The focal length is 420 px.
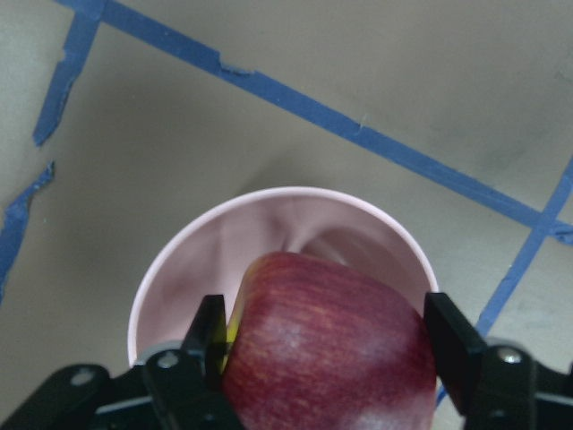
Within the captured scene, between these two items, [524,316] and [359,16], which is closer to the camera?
[359,16]

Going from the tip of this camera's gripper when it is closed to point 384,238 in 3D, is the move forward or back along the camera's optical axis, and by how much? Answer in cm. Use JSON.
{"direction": "forward", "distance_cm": 5.0}

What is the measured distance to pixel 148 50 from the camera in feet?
0.587

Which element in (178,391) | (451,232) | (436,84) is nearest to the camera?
(178,391)

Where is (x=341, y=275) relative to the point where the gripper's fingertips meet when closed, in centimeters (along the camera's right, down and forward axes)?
(0.5, -1.7, -1.1)

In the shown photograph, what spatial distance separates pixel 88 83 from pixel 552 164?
0.751 ft

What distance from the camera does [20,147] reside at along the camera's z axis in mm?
181

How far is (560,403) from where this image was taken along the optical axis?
95 mm

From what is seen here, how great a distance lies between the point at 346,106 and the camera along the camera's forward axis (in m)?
0.196

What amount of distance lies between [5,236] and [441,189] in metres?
0.209

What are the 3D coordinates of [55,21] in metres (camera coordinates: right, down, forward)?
(-0.098, -0.079, 0.171)

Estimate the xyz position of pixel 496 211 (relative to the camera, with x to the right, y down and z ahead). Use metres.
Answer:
(0.107, -0.001, 0.221)

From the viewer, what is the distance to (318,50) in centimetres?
18.8

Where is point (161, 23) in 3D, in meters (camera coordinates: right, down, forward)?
(-0.056, -0.080, 0.177)

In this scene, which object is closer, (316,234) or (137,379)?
(137,379)

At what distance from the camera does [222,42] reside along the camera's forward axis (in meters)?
0.182

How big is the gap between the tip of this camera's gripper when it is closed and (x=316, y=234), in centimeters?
5.3

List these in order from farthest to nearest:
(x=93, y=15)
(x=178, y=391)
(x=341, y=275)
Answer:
(x=93, y=15)
(x=341, y=275)
(x=178, y=391)

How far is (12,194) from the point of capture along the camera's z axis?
186 millimetres

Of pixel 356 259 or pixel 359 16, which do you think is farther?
pixel 356 259

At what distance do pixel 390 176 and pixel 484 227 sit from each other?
2.40 inches

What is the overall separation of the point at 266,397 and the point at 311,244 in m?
0.096

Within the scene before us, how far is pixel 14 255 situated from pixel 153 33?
11.9cm

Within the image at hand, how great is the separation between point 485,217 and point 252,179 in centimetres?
12.4

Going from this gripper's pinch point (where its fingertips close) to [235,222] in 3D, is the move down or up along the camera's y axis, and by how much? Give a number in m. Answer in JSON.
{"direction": "up", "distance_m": 0.034}

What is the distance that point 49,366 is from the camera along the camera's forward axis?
0.682 ft

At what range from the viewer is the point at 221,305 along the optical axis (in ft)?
0.470
